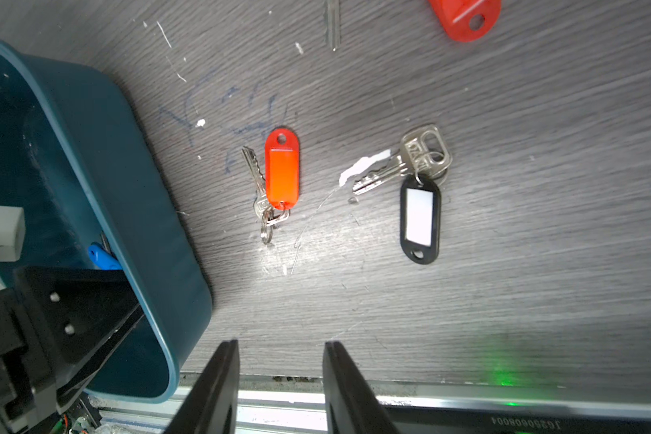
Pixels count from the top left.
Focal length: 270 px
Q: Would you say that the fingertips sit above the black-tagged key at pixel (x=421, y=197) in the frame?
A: no
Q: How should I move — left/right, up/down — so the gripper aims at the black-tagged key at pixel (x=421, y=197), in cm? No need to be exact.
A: right 7, up 2
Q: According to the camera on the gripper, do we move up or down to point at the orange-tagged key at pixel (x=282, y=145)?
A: up
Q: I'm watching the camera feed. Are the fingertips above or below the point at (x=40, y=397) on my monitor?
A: above
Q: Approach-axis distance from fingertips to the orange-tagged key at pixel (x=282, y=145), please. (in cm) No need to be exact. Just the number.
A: 10
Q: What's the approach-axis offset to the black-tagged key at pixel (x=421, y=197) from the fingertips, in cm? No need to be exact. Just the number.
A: 7
